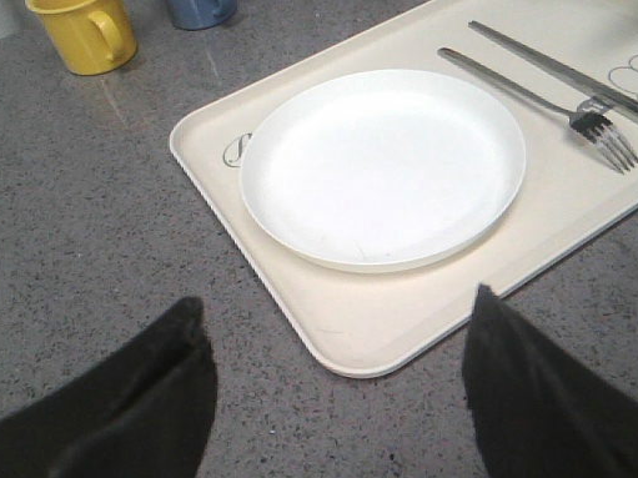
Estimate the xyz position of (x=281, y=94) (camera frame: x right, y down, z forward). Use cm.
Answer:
(-3.0, -11.5, 48.1)

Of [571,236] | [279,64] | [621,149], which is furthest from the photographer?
[279,64]

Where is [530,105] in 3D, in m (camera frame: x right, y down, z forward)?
(0.149, -0.095, 0.425)

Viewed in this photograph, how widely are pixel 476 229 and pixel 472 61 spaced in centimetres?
17.6

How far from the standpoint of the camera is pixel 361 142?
16.77 inches

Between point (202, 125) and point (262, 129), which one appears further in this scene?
point (202, 125)

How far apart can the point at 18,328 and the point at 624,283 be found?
344mm

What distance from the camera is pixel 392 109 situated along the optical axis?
1.456ft

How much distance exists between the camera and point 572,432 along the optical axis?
78 mm

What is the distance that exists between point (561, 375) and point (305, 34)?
0.501 metres

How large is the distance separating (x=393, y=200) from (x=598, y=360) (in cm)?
15.0

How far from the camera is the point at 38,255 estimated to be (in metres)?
0.412

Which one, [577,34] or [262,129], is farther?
[577,34]

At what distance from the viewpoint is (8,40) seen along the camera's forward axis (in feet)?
2.047

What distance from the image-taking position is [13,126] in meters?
0.519

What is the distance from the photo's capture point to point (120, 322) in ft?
1.195

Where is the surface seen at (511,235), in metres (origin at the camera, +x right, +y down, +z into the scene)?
(0.112, -0.002, 0.355)

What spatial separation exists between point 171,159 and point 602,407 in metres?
0.412

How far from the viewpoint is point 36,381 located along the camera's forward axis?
348mm

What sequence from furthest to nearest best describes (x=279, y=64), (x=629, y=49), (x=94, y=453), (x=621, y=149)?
1. (x=279, y=64)
2. (x=629, y=49)
3. (x=621, y=149)
4. (x=94, y=453)

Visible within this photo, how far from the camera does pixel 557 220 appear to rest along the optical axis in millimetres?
357

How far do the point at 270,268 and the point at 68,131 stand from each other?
242 millimetres

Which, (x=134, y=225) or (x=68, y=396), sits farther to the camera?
(x=134, y=225)
